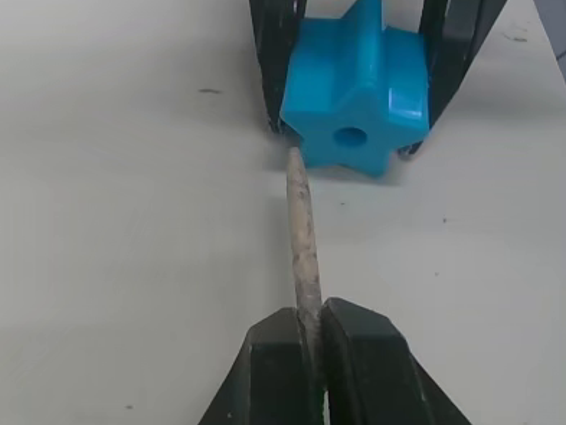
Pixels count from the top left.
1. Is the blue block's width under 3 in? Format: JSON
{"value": true}
